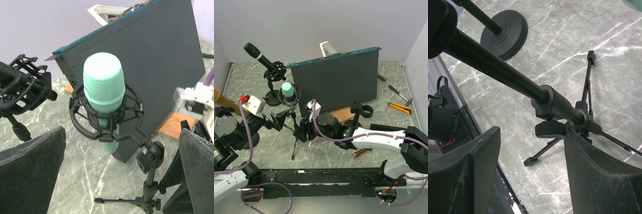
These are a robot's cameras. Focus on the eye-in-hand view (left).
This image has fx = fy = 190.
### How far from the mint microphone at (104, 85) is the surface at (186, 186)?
My estimate is 16.7 cm.

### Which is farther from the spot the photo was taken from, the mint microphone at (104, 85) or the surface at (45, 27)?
The more distant is the surface at (45, 27).

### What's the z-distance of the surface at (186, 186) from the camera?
Approximately 23.4 cm.

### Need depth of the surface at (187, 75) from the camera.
Close to 57.6 cm.

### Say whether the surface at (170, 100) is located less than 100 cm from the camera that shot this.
Yes

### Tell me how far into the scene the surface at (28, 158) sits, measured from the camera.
9.9 cm, roughly.

